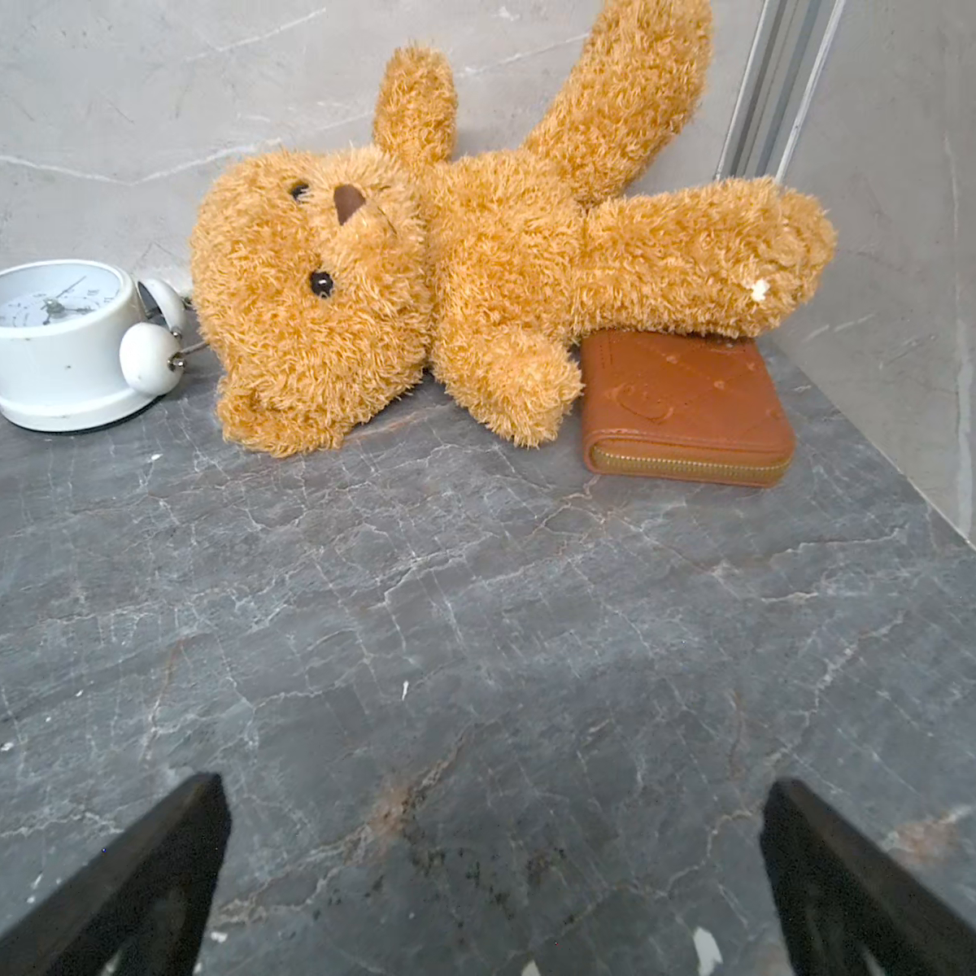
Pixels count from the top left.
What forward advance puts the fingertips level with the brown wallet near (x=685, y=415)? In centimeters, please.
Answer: approx. 19.7 cm
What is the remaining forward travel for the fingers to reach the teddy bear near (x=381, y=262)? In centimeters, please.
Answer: approx. 19.6 cm
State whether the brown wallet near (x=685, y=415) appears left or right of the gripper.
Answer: right
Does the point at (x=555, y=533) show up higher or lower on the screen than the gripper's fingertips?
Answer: higher
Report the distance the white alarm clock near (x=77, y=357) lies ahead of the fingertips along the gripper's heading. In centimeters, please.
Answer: approx. 19.2 cm
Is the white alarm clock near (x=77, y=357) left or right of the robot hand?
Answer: left
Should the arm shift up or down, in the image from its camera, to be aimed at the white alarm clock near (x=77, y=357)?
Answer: up
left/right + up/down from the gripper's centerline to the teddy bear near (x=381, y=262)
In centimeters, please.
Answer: left by 5.6 cm and up by 6.3 cm
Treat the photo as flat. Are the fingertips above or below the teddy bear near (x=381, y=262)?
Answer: below
